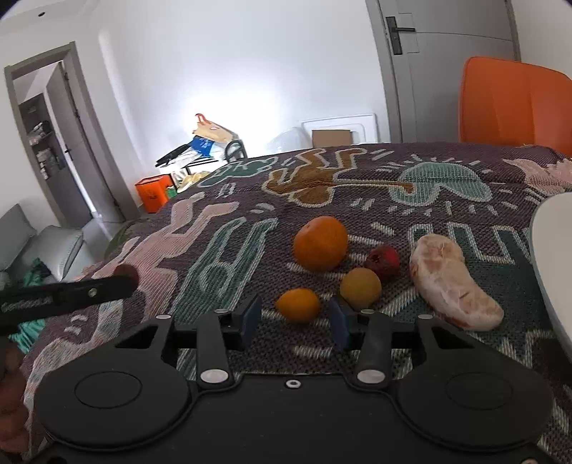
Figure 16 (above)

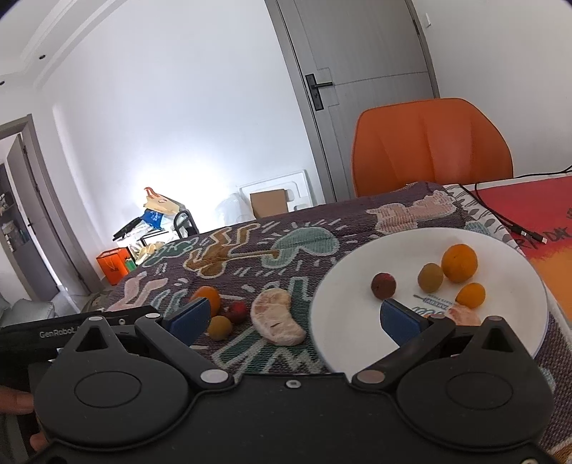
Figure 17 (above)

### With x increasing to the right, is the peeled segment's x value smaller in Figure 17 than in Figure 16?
yes

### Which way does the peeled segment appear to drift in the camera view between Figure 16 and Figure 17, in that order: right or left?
left

